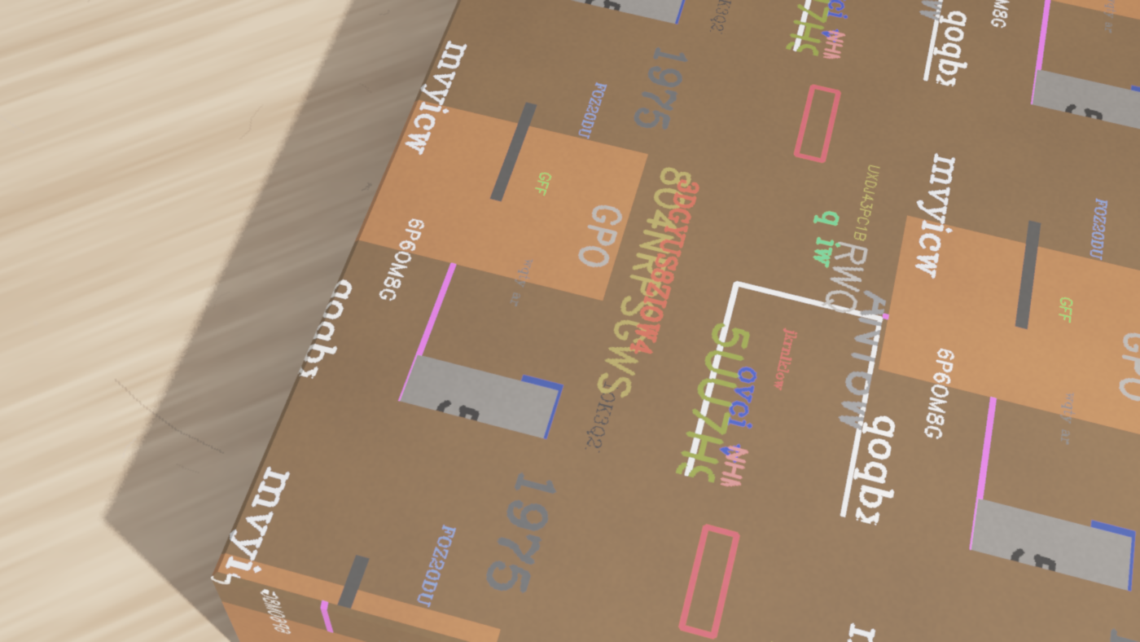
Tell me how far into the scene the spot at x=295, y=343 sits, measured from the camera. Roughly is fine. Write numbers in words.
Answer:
twenty-six centimetres
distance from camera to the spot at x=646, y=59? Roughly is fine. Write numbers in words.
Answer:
twenty-five centimetres
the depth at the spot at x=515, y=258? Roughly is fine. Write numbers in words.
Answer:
twenty-three centimetres
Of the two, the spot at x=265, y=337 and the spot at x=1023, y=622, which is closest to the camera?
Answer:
the spot at x=1023, y=622
